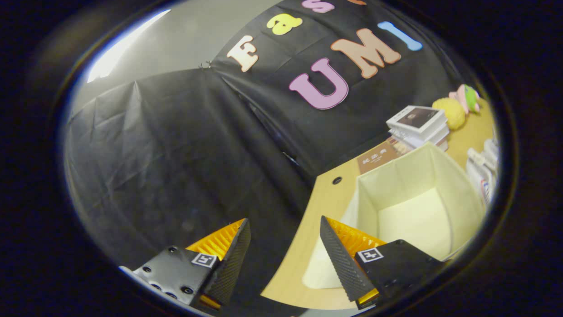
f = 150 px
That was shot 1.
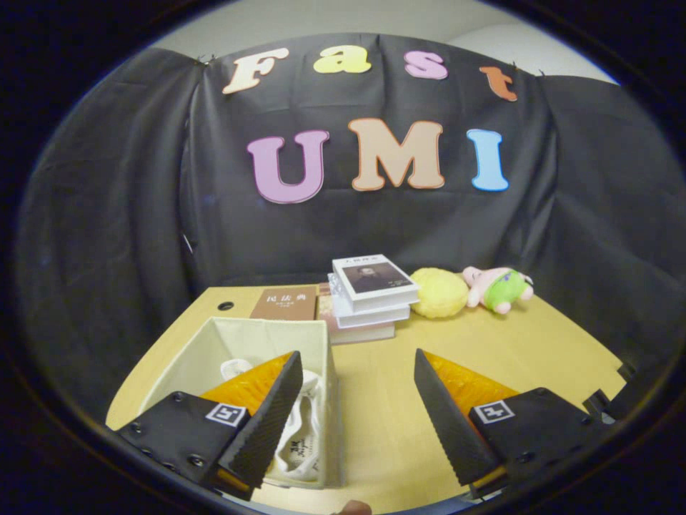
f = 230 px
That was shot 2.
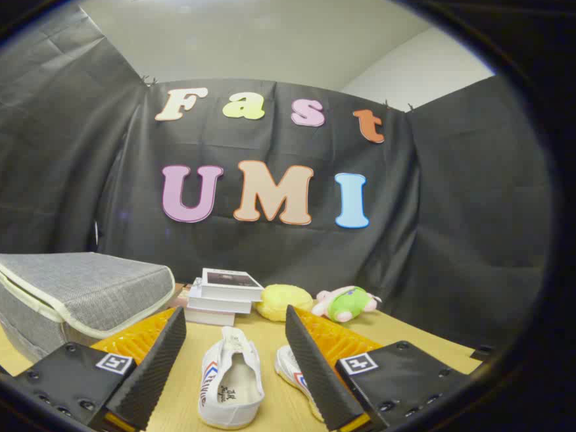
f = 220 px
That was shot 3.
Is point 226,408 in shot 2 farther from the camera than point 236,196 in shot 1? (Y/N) N
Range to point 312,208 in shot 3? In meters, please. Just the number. 1.037
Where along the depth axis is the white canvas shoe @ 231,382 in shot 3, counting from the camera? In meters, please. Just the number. 0.217
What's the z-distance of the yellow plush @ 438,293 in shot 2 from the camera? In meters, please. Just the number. 0.532
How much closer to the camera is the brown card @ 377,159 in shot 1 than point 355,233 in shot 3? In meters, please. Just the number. 0.521
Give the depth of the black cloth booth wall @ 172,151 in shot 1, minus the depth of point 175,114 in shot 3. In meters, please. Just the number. -0.414
